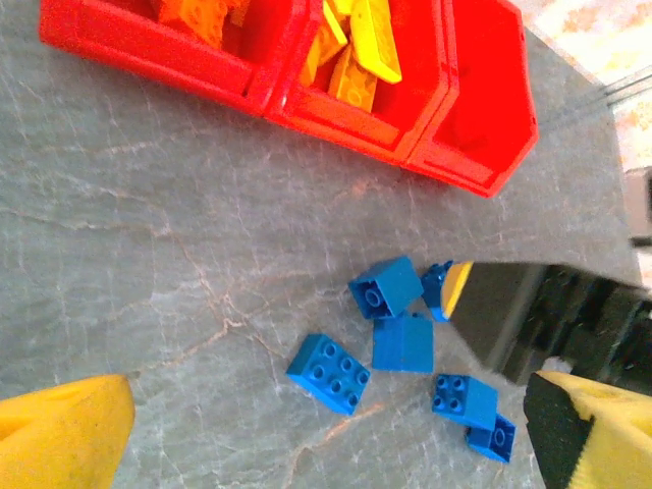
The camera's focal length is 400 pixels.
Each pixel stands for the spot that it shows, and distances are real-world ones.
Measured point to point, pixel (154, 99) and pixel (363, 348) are 22.1 centimetres apart.
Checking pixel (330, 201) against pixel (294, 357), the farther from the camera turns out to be pixel (330, 201).
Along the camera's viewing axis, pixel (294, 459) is 25.0 centimetres out.
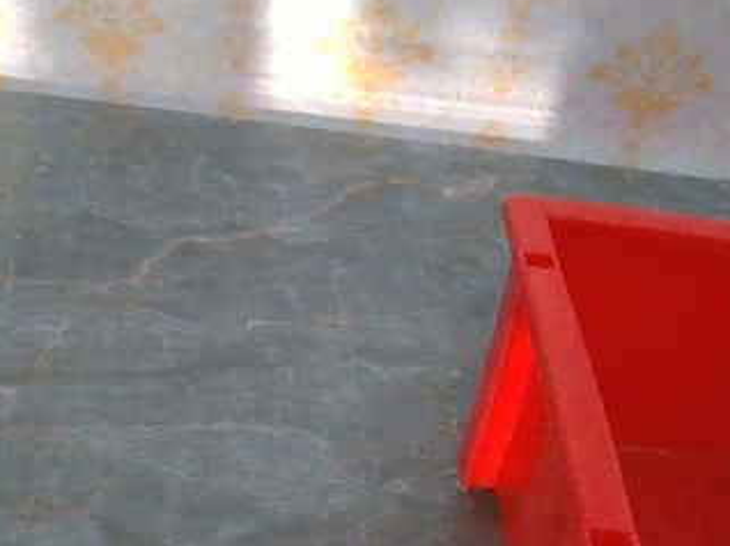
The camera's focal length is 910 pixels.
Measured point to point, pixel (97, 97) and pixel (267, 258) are 20.5 centimetres apart.
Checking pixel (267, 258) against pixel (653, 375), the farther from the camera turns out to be pixel (267, 258).
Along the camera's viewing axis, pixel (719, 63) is 48.2 centimetres out.
